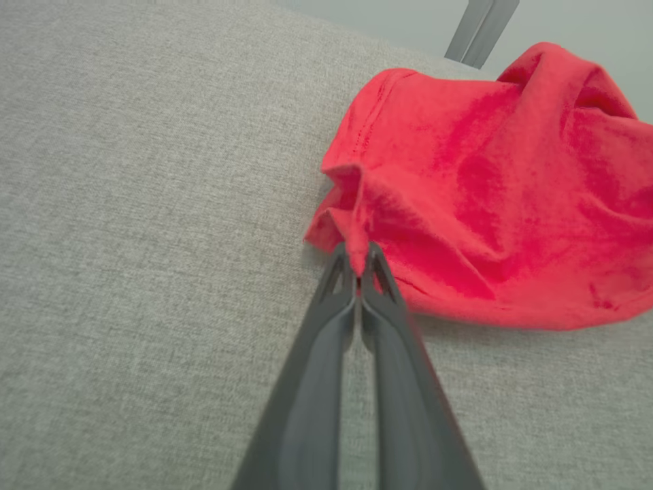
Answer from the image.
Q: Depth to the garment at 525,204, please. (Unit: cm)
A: 16 centimeters.
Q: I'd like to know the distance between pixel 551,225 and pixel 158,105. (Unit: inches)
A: 8 inches.
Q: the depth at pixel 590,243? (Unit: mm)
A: 158 millimeters.
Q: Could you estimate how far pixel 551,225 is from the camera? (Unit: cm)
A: 16 centimeters.
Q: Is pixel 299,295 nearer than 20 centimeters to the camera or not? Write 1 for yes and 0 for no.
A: 1
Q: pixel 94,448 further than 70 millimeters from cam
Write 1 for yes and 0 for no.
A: 1
